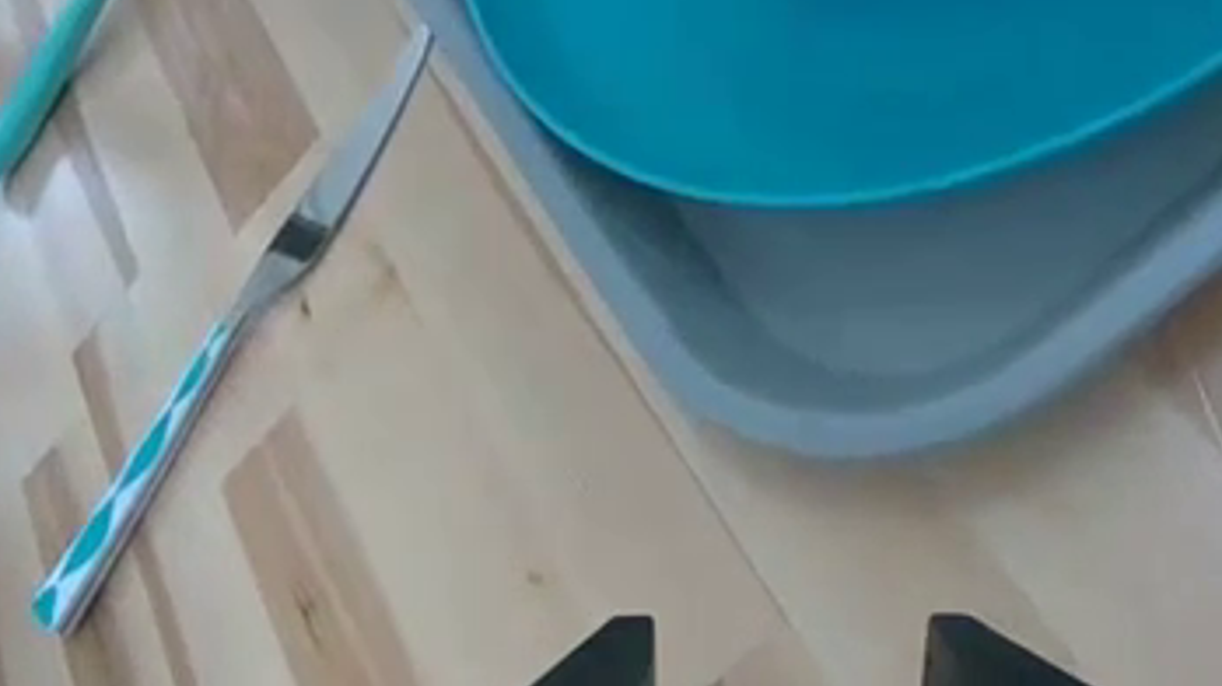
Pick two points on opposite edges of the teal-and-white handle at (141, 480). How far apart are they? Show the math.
True span ≈ 11.7 cm
Edges: (46, 624), (238, 336)
Span in pixels = sqrt((238 - 46)^2 + (624 - 336)^2) = 346 px
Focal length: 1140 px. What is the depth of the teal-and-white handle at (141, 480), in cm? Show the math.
Depth = focal length * true span / span in pixels = 1140 * 11.7 / 346 = 38.5 cm
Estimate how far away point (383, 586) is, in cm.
31.3
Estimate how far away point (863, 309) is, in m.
0.252
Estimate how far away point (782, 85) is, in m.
0.267
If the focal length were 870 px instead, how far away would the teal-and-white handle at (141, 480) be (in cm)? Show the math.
Depth = focal length * true span / span in pixels = 870 * 11.7 / 346 = 29.4 cm
